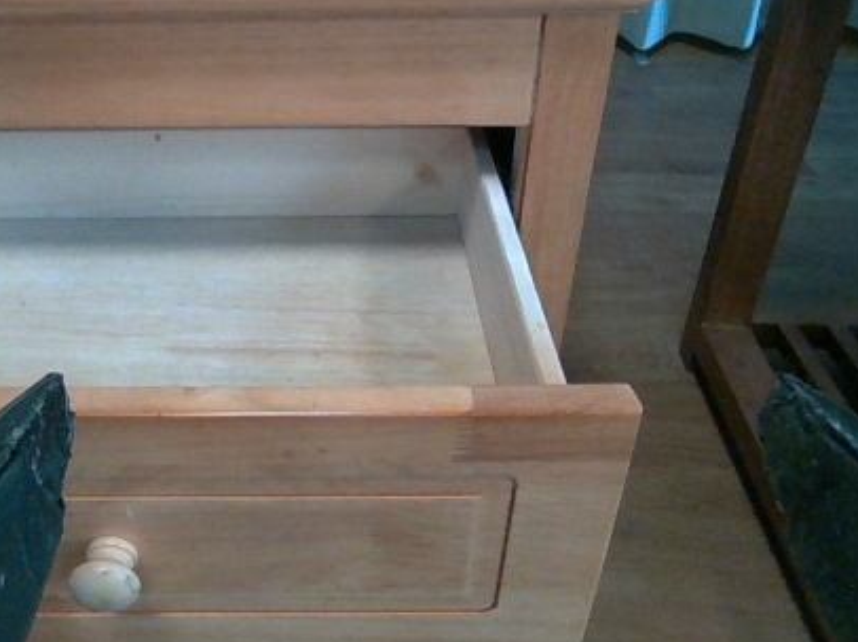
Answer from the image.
<question>I'm wondering whether the knob is less wide than 50 millimetres.</question>
<answer>yes</answer>
<question>What depth does the camera see the knob at in millimeters? Number only.</question>
<answer>292</answer>
